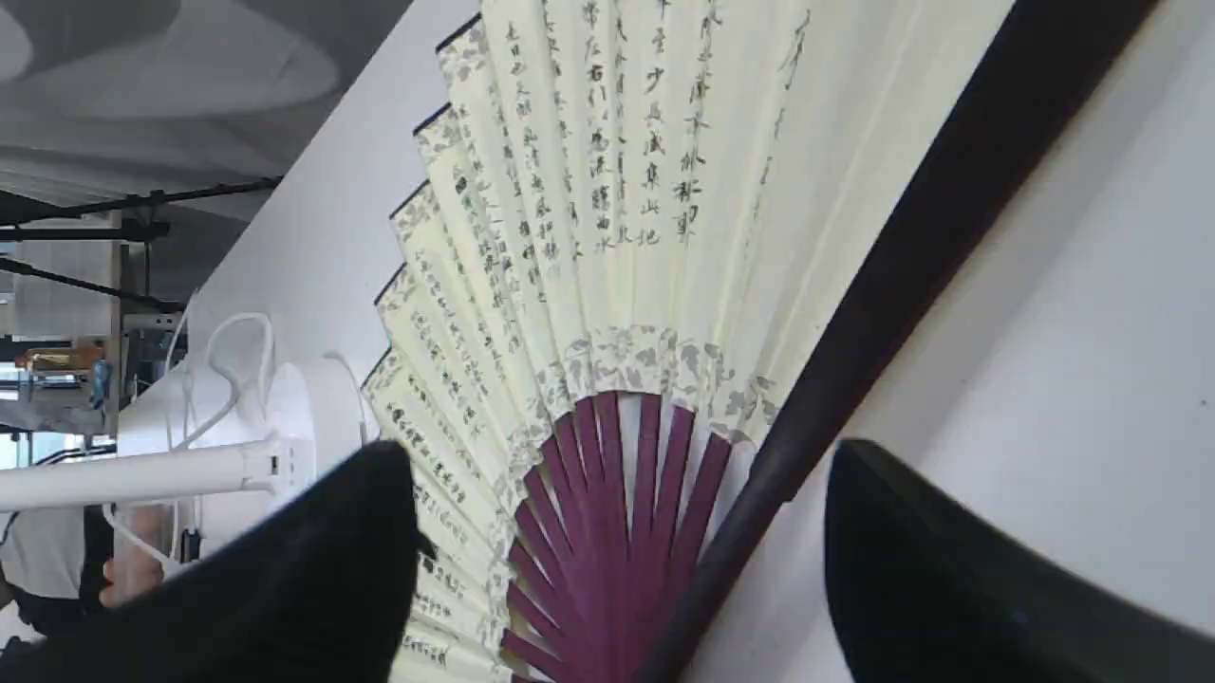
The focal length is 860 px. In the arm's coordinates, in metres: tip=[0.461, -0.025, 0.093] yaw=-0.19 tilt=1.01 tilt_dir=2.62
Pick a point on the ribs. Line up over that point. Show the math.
Ribs: at (607, 530)
Spot straight below the gripper: (1039, 428)
Gap right in the image: about -0.136 m
Gap up in the image: about -0.059 m
Image right, in the arm's axes = (cos(yaw), sin(yaw)) = (cos(-0.19), sin(-0.19)) = (0.982, -0.189)
Image up, in the arm's axes = (-sin(yaw), cos(yaw)) = (0.189, 0.982)
Move = gap right * image right + gap up * image up = -0.136 * (0.982, -0.189) + (-0.059) * (0.189, 0.982) = (-0.145, -0.032) m
Goal = tip + move = (0.461, -0.025) + (-0.145, -0.032) = (0.316, -0.057) m
Length of the move = sqrt((-0.145)^2 + (-0.032)^2) = 0.148 m
Lined up before moving (within 0.02 m)? 0.148 >= 0.02, so no
